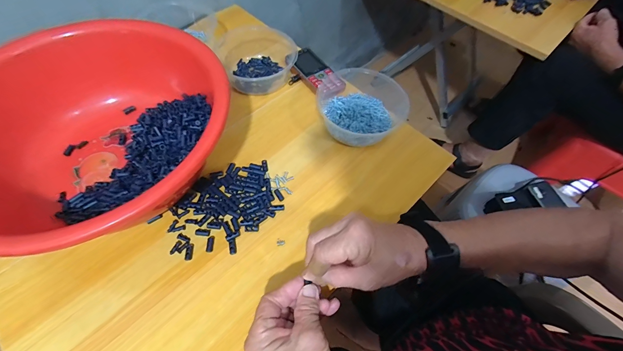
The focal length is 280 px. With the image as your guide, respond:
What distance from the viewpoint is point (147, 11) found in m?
0.54

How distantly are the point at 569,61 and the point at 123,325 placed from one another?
97.5cm

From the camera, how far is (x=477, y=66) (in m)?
1.37

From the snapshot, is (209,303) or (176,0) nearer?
(209,303)

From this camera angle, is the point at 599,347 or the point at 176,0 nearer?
the point at 599,347

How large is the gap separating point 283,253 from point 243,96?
29.5 cm

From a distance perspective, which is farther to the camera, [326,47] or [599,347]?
[326,47]

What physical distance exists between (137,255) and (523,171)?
833mm

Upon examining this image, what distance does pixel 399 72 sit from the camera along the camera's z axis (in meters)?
1.31

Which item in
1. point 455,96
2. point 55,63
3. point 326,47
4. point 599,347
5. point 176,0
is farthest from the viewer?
point 455,96

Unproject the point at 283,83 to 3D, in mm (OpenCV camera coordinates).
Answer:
(-53, -173, 522)

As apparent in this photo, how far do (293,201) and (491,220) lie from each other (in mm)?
247

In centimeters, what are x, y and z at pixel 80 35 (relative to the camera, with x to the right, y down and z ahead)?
(-32.3, -19.6, 39.0)

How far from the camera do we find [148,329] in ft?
1.04

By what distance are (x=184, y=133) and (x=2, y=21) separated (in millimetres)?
341

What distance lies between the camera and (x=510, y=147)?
1.01 metres

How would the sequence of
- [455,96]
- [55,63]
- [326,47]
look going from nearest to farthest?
1. [55,63]
2. [326,47]
3. [455,96]

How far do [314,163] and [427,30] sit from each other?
48.83 inches

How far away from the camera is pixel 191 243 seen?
14.45 inches

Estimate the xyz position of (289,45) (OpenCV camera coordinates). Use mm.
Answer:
(-45, -269, 578)

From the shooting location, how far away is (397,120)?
129.0 centimetres

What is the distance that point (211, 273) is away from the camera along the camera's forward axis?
350 millimetres

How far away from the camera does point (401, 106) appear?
1.25 meters
